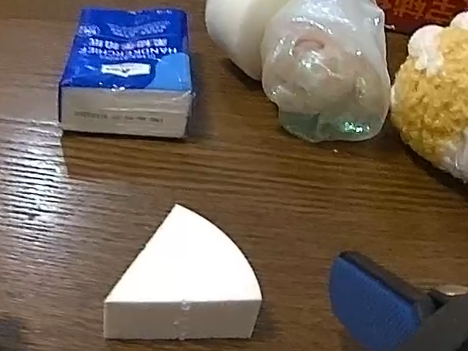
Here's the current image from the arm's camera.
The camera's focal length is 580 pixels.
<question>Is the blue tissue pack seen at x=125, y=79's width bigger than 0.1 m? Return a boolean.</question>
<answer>false</answer>
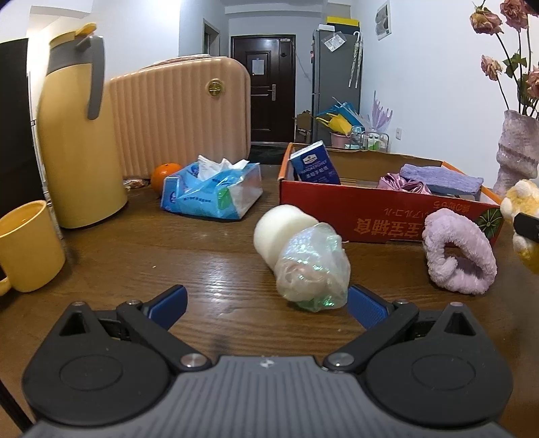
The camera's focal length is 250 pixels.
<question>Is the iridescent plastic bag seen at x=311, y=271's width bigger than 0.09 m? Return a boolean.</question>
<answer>false</answer>
